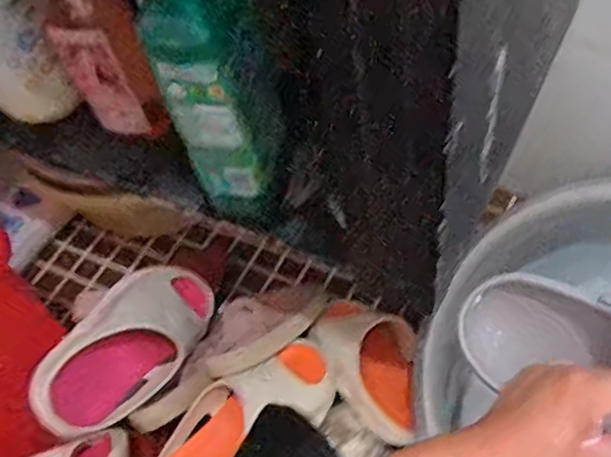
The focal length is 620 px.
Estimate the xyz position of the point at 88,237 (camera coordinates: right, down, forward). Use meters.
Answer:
(-0.362, 0.029, 1.135)

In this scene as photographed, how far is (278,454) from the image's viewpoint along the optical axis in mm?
505

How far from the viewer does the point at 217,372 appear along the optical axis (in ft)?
2.525

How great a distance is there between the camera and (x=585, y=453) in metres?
0.286

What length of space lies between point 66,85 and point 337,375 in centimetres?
43.6

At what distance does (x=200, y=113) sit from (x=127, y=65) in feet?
0.606

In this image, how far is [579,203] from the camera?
845 mm

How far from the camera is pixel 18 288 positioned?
0.732 meters

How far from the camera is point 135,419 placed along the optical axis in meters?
0.724

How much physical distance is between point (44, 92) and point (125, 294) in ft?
0.801

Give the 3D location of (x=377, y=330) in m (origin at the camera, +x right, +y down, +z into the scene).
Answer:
(0.093, 0.133, 0.765)

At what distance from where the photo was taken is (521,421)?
0.993ft

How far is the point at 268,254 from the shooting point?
1042mm

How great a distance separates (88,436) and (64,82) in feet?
1.254

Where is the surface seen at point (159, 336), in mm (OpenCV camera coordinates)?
(-175, 141, 785)

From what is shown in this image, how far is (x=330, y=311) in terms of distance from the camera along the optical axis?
2.858ft
